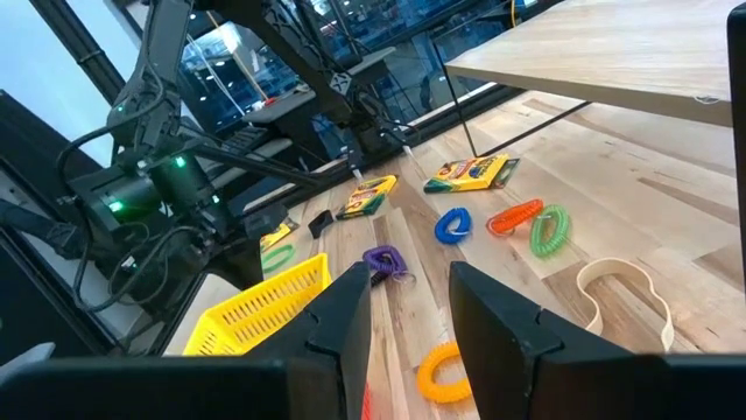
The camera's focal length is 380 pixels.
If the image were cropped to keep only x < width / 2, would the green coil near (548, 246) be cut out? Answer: yes
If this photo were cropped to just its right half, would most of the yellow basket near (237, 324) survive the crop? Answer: no
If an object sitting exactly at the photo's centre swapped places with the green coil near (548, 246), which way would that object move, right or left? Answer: right
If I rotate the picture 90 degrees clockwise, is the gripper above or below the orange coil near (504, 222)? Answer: above
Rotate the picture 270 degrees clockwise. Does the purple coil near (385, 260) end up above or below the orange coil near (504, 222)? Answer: below
